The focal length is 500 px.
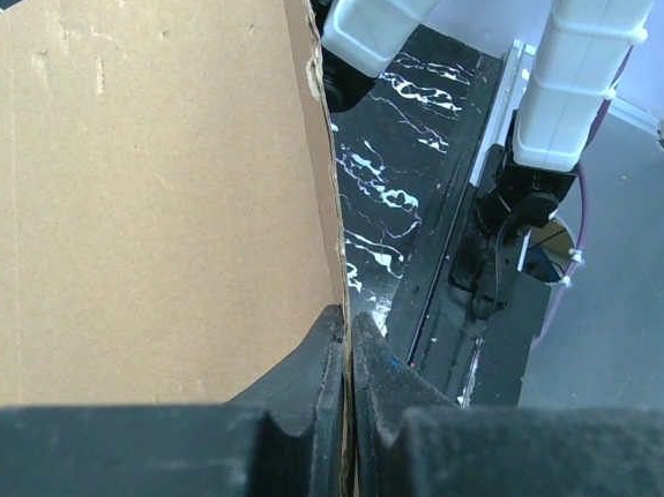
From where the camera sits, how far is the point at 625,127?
68.0 cm

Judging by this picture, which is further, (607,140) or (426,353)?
(607,140)

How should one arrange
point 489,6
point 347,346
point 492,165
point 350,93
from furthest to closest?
1. point 489,6
2. point 492,165
3. point 350,93
4. point 347,346

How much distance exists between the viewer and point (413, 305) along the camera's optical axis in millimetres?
516

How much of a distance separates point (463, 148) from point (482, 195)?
75 millimetres

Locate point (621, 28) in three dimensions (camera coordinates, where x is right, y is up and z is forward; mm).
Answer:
(190, 144, 317)

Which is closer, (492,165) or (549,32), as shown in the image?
(549,32)

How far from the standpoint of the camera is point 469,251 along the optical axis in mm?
547

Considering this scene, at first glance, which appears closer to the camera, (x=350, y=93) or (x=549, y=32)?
(x=549, y=32)

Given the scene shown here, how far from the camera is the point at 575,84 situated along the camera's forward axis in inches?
14.39

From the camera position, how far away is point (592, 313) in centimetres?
55.4

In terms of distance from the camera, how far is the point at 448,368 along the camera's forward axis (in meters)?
0.497

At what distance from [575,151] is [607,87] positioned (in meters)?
0.065

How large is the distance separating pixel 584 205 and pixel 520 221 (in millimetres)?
148

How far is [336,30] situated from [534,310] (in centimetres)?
35.8

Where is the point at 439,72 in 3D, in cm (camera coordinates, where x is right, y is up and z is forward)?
(14.1, 23.0, 64.8)

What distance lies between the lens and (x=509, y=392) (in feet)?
1.620

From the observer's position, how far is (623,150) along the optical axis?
2.173 ft

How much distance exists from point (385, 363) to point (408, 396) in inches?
0.65

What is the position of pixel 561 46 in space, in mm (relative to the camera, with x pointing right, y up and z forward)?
(161, 142, 343)

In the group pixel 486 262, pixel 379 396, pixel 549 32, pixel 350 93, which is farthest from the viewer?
pixel 486 262

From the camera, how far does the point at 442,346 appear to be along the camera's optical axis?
505 mm

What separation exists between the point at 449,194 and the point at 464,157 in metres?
0.060
